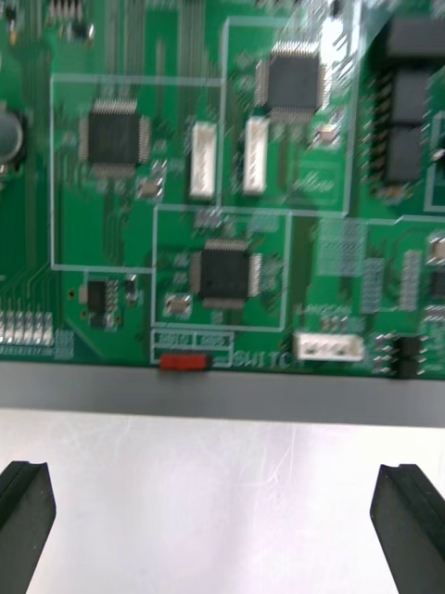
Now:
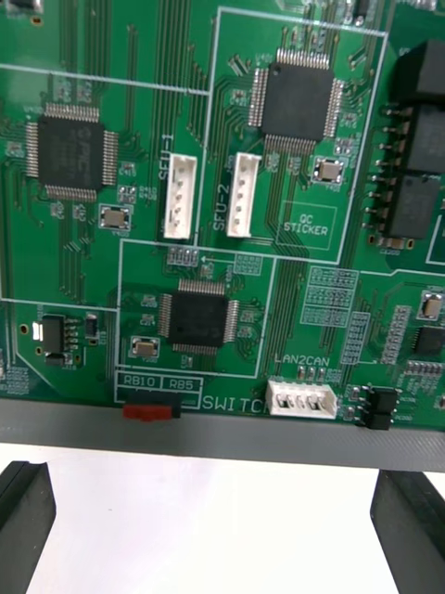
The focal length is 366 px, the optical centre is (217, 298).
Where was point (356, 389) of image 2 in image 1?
[380, 338]
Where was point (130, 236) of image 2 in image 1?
[162, 202]
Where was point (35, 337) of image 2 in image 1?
[81, 301]
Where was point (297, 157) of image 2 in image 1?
[298, 125]
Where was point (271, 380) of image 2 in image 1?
[297, 332]
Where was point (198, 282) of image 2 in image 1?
[223, 240]
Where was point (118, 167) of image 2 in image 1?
[152, 146]
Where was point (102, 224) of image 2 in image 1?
[139, 194]
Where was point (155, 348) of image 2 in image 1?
[187, 305]
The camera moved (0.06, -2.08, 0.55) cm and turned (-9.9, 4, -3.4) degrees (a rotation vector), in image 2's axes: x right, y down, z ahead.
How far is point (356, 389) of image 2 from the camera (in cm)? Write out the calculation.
Match in image 1: (380, 338)
Lens distortion: small
With the camera's turn undone = (380, 338) rotated by (9.9, -4, 3.4) degrees = (349, 283)
Shift in y = 283 - 389 = -106 px
Pixels from centre = 283 - 298 = -15 px
Depth = (focal length * move down - pixels from centre * move ahead) / shift = (366 * (-2.08) - (-15) * 0.55) / (-106) = (-761.28 - (-8.25)) / (-106) = -753.03 / (-106) = 7.1 cm
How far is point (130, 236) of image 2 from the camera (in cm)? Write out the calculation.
Match in image 1: (162, 202)
Lens distortion: small
With the camera's turn undone = (162, 202) rotated by (9.9, -4, 3.4) degrees = (139, 124)
Shift in y = 124 - 236 = -112 px
Pixels from centre = 124 - 298 = -174 px
Depth = (focal length * move down - pixels from centre * move ahead) / shift = (366 * (-2.08) - (-174) * 0.55) / (-112) = (-761.28 - (-95.7)) / (-112) = -665.58 / (-112) = 5.9 cm
